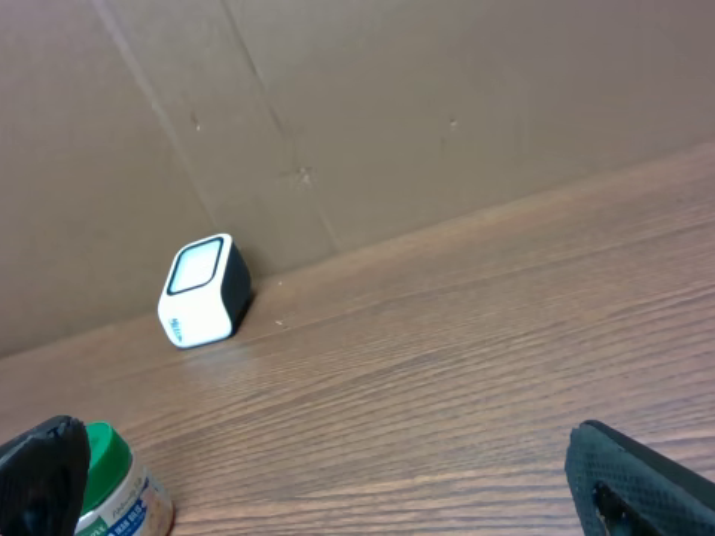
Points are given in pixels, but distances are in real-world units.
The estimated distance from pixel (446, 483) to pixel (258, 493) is 135 mm.
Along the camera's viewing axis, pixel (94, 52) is 571 mm out.
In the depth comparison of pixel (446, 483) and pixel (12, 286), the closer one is pixel (446, 483).
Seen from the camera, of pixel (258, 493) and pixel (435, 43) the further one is pixel (435, 43).
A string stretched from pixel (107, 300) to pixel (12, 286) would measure 178 mm.
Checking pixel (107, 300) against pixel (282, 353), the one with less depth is pixel (282, 353).
